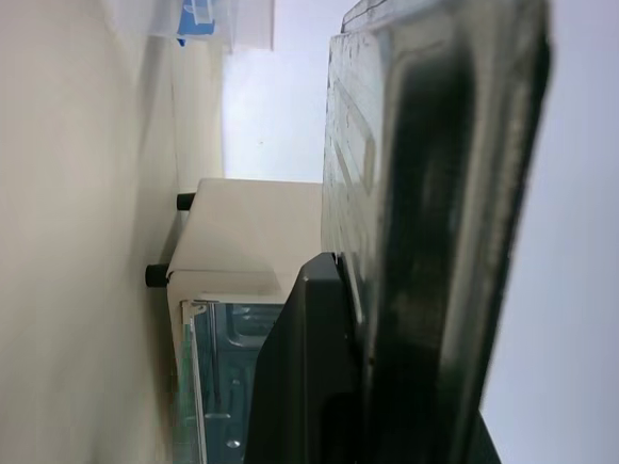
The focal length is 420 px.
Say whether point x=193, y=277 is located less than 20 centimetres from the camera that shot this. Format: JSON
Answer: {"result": false}
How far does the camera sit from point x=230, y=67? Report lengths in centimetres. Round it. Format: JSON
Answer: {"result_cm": 61}
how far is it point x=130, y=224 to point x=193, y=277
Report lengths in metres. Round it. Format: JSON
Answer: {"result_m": 0.06}
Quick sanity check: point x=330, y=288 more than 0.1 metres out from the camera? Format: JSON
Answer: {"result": false}
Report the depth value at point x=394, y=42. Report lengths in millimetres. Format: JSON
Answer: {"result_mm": 65}
